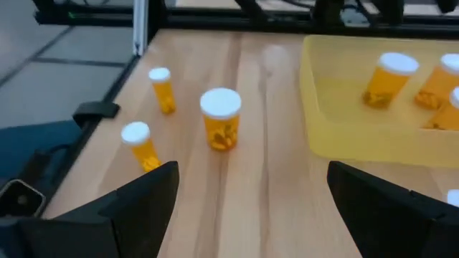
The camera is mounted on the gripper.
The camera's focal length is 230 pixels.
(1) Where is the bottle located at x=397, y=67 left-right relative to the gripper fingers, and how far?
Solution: 19.9 cm right
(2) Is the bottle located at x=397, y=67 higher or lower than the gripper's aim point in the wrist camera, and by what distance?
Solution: 2.8 cm up
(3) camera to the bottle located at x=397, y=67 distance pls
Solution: 28.9 cm
